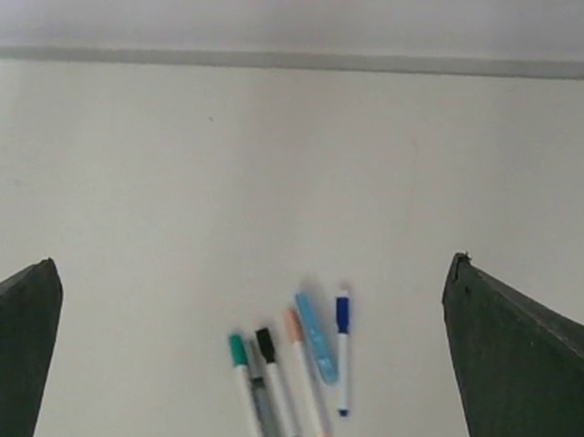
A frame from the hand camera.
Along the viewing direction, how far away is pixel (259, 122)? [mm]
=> About 734 mm
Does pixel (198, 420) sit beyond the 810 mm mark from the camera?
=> No
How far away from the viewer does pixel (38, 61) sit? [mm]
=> About 820 mm
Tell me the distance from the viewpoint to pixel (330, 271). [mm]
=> About 644 mm
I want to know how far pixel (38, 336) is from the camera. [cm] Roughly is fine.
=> About 13 cm
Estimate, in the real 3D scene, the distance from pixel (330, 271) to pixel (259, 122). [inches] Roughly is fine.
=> About 8 in
